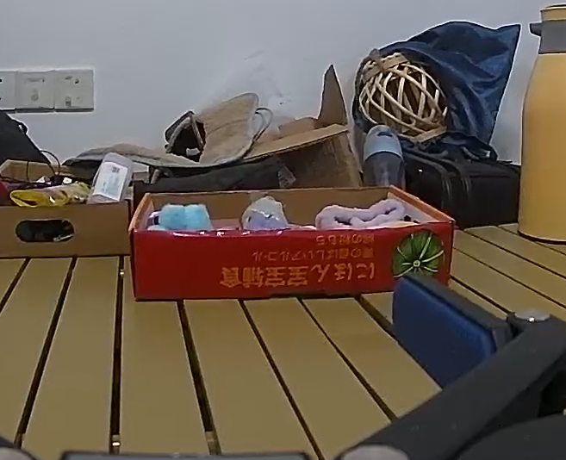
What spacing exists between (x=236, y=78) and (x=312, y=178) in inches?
15.86

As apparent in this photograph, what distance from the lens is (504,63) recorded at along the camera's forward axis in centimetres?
127.3

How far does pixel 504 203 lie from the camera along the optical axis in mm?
1074

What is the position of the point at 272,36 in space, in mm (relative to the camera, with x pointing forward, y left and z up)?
(1355, 18, 418)

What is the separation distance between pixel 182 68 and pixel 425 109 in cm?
52.0

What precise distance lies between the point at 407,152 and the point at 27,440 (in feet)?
2.83

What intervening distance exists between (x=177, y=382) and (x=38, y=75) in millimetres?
1020

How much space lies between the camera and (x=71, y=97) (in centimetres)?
129.2

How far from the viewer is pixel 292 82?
1.39 meters

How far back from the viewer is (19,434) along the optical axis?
1.210 feet

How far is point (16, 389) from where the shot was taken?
0.42 m

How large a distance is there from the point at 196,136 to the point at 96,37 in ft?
1.28

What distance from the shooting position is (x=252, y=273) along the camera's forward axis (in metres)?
0.63

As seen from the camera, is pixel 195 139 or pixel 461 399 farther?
pixel 195 139

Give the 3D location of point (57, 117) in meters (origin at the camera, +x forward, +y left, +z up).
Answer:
(1.295, 0.479, 0.233)

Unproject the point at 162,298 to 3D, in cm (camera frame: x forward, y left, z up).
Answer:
(62.3, 11.6, -6.9)

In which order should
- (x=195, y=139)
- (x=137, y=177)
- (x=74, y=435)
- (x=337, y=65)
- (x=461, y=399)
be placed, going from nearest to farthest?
(x=461, y=399) → (x=74, y=435) → (x=137, y=177) → (x=195, y=139) → (x=337, y=65)

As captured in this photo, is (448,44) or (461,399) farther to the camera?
(448,44)

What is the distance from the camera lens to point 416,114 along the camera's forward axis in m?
1.28

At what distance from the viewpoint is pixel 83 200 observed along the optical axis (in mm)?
788

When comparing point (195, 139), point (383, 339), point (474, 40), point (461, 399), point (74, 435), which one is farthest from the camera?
point (474, 40)

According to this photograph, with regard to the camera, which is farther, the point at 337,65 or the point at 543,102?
the point at 337,65

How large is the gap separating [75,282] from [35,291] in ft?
0.17
